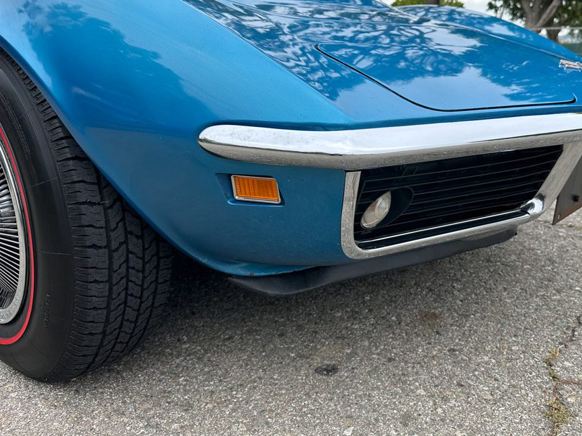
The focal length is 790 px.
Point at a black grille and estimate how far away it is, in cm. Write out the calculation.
Pixel: (451, 192)
Edges: (354, 218), (559, 155)
Size in pixels = √((559 - 354)² + (218 - 155)²) = 214 px
Actual size ≈ 49.2 cm
Distance from the camera = focal length × actual size / size in pixels = 790 × 49.2 / 214 = 181.6 cm
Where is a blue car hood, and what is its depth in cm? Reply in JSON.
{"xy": [394, 48], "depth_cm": 195.8}
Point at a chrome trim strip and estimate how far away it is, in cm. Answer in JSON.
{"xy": [422, 138], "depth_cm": 160.1}
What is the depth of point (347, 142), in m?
1.53
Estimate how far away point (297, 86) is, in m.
1.59
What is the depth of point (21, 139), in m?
1.72
